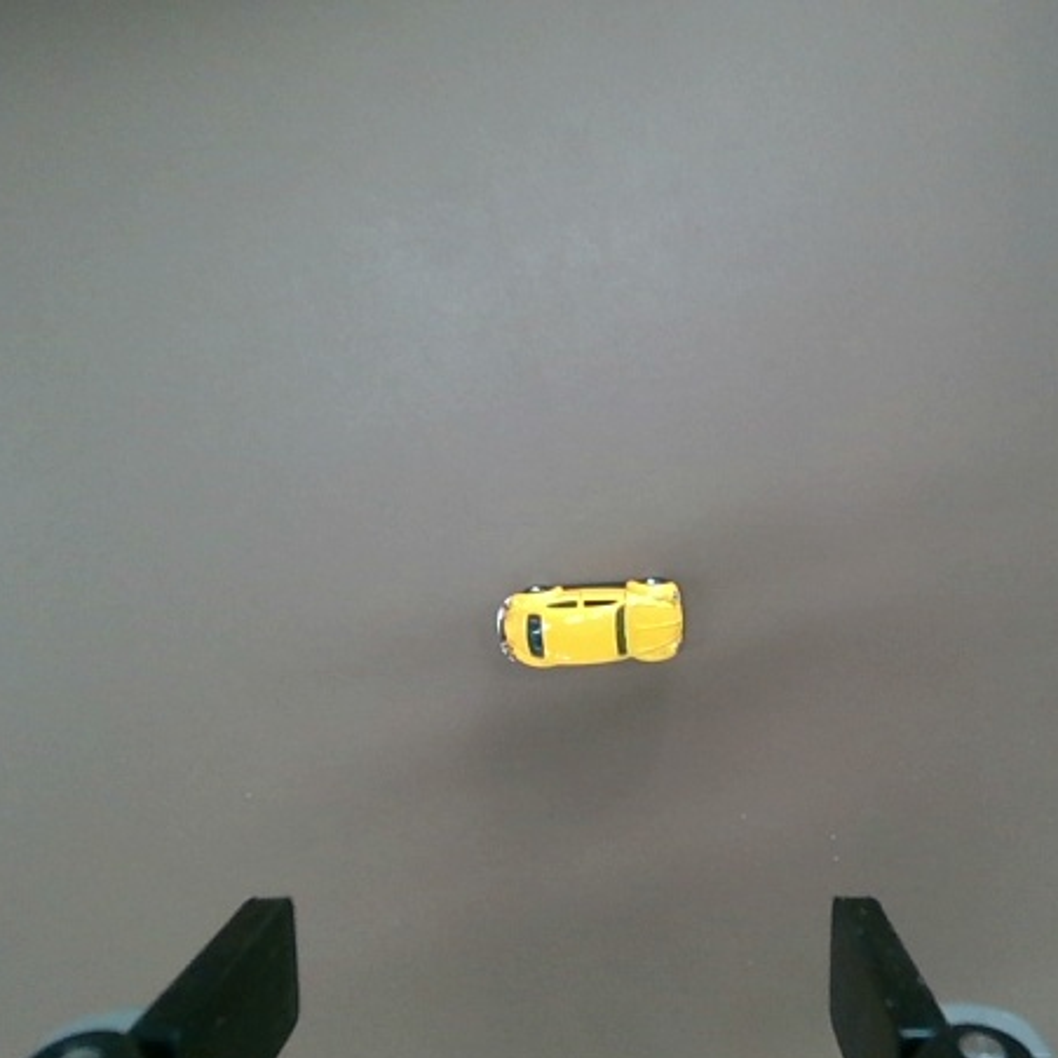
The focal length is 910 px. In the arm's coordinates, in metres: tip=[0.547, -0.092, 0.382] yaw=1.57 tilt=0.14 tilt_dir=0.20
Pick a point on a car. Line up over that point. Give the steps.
Car: at (589, 627)
Going straight down, the gripper lands at: (588, 532)
Gap right in the image ≈ 0.000 m
Gap up in the image ≈ -0.049 m
Image right, in the arm's axes = (cos(yaw), sin(yaw)) = (cos(1.57), sin(1.57)) = (0.001, 1.000)
Image up, in the arm's axes = (-sin(yaw), cos(yaw)) = (-1.000, 0.001)
Move = gap right · image right + gap up · image up = 0.000 · (0.001, 1.000) + (-0.049) · (-1.000, 0.001) = (0.049, 0.000) m
Goal = tip + move = (0.547, -0.092) + (0.049, 0.000) = (0.596, -0.092) m
Distance to move = √(0.049² + 0.000²) = 0.049 m
Lined up before moving (within 0.02 m)? 0.049 ≥ 0.02, so no
